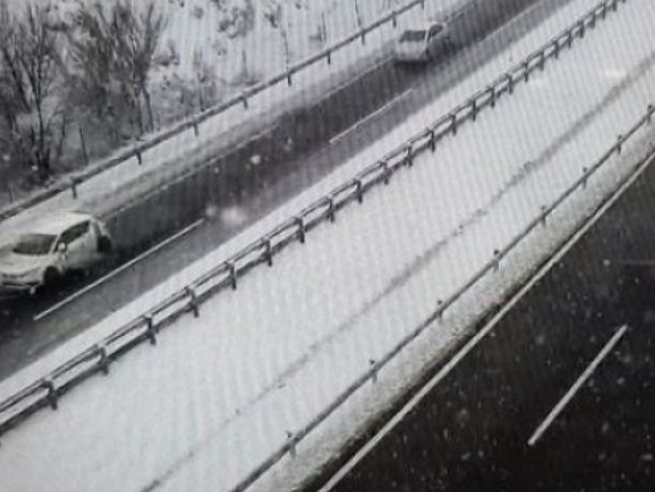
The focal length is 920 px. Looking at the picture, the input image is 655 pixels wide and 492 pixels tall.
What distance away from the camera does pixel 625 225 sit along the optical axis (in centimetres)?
2337

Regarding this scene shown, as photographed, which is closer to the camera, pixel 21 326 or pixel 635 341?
pixel 635 341

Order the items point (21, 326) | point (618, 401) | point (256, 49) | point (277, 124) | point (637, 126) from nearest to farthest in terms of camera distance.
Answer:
point (618, 401)
point (21, 326)
point (637, 126)
point (277, 124)
point (256, 49)

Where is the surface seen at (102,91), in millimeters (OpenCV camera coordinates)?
(-8353, -5711, 34118)

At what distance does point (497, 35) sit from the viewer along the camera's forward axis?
130 ft

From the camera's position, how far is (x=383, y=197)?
2628cm

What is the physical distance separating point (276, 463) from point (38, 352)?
720 centimetres

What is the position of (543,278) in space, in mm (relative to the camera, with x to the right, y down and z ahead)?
(5082, 761, 21566)

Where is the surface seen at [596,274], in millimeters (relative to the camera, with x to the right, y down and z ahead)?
(6289, 664, 21419)

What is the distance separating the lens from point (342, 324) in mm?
20682

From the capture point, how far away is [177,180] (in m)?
29.0

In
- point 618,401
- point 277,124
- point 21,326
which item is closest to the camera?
point 618,401

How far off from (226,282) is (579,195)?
10152 millimetres

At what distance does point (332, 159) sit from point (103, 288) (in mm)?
9263

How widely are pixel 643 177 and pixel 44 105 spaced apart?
69.9ft

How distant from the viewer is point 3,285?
2299 cm

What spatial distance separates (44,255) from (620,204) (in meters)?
15.1

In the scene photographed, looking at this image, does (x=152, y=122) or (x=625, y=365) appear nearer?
(x=625, y=365)

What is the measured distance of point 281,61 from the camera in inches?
1589

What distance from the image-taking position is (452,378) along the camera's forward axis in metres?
18.2

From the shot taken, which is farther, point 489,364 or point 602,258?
point 602,258

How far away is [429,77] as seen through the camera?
35.8 meters

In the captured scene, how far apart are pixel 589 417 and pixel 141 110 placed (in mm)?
23782
